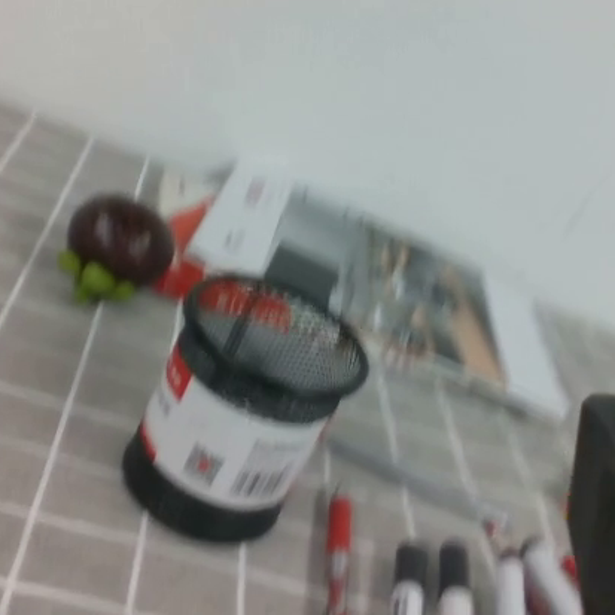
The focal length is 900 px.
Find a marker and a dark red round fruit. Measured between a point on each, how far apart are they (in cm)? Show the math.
Marker: at (456, 566), depth ≈ 45.1 cm
Dark red round fruit: at (115, 234), depth ≈ 52.3 cm
Gap across the image ≈ 25.0 cm
Depth gap = 52.3 − 45.1 = 7.2 cm
Straight-line distance = √(gap across the image² + depth gap²) = √(25.0² + 7.2²) = 26.0 cm
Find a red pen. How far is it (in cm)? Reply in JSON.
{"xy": [340, 507], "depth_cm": 45.9}
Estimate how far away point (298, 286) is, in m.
0.617
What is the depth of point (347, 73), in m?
0.725
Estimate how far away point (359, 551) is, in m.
0.453
